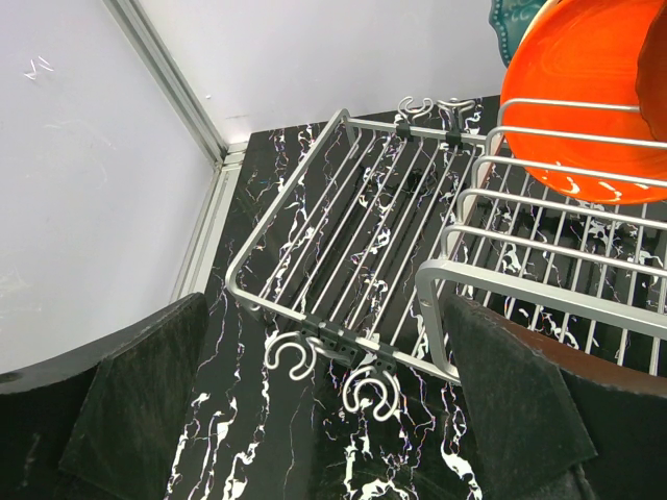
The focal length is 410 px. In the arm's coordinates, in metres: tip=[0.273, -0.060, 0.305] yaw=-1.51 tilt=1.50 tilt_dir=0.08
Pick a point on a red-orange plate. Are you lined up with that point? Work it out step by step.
Red-orange plate: at (579, 52)
Spot straight below the gripper: (409, 456)
Gap right in the picture ~ 0.155 m
Gap up in the picture ~ 0.189 m
Picture right, in the arm's axes = (cos(yaw), sin(yaw)) = (cos(-1.51), sin(-1.51)) = (0.061, -0.998)
Picture up, in the arm's axes = (-sin(yaw), cos(yaw)) = (0.998, 0.061)
Move = gap right * picture right + gap up * picture up = 0.155 * (0.061, -0.998) + 0.189 * (0.998, 0.061) = (0.198, -0.143) m
Goal = tip + move = (0.273, -0.060) + (0.198, -0.143) = (0.471, -0.203) m
Distance to move = sqrt(0.198**2 + (-0.143)**2) = 0.244 m
Lined up (within 0.02 m)? 0.244 >= 0.02, so no
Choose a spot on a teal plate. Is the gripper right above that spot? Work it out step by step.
Teal plate: at (511, 16)
Spot straight below the gripper: (409, 456)
Gap right in the picture ~ 0.125 m
Gap up in the picture ~ 0.245 m
Picture right, in the arm's axes = (cos(yaw), sin(yaw)) = (cos(-1.51), sin(-1.51)) = (0.061, -0.998)
Picture up, in the arm's axes = (-sin(yaw), cos(yaw)) = (0.998, 0.061)
Move = gap right * picture right + gap up * picture up = 0.125 * (0.061, -0.998) + 0.245 * (0.998, 0.061) = (0.252, -0.110) m
Goal = tip + move = (0.273, -0.060) + (0.252, -0.110) = (0.525, -0.170) m
Distance to move = sqrt(0.252**2 + (-0.110)**2) = 0.275 m
Lined up (within 0.02 m)? 0.275 >= 0.02, so no
